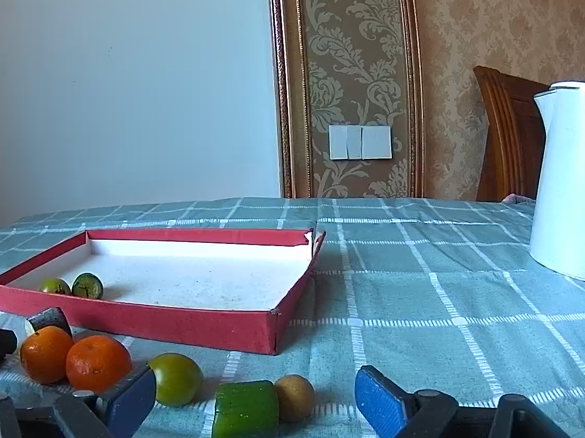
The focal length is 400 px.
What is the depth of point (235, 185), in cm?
101.7
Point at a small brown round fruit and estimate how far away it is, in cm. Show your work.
Location: (294, 397)
Opposite edges: (292, 374), (300, 422)
Span in the image = sqrt((300 - 292)^2 + (422 - 374)^2) = 49 px
Actual span ≈ 2.7 cm
Depth = focal length * actual span / span in the image = 400 * 2.7 / 49 = 22.0 cm
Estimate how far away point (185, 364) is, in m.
0.23
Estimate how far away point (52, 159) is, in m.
0.95
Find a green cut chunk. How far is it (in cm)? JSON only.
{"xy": [245, 411], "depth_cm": 18.9}
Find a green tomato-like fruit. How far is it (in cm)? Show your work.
Location: (176, 378)
Opposite edges: (172, 352), (183, 405)
Span in the image = sqrt((183 - 172)^2 + (405 - 352)^2) = 54 px
Actual span ≈ 3.2 cm
Depth = focal length * actual span / span in the image = 400 * 3.2 / 54 = 23.7 cm
